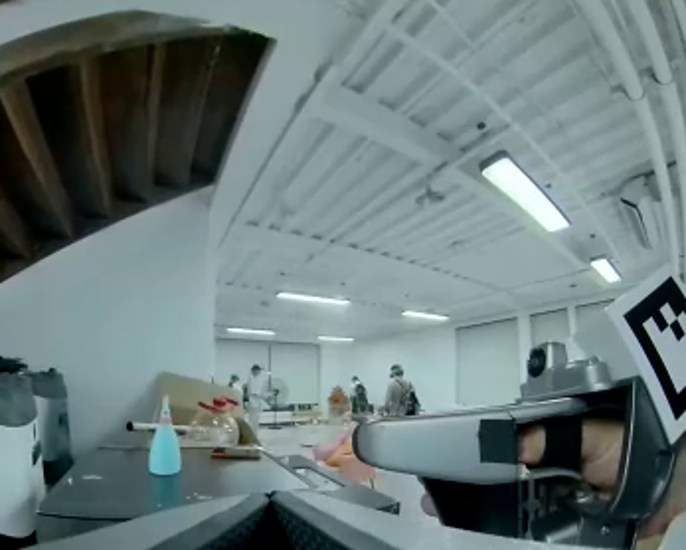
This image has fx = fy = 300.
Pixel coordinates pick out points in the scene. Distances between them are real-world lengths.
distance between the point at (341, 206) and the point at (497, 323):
3.98 m.
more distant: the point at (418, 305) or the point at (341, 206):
The point at (418, 305).
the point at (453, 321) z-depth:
5.42 m.
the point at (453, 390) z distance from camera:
4.84 m.
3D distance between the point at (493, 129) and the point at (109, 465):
2.60 m.
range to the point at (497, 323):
5.27 m.
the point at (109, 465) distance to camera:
0.53 m.
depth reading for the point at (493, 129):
1.94 m.
